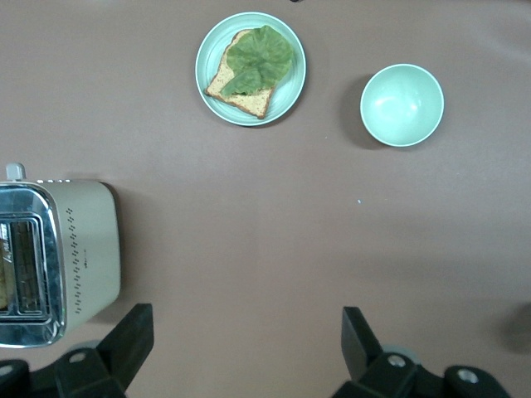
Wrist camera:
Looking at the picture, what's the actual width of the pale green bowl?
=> I'd say 13.5 centimetres.
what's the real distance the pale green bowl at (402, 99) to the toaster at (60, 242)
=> Roughly 60.5 centimetres in a straight line.
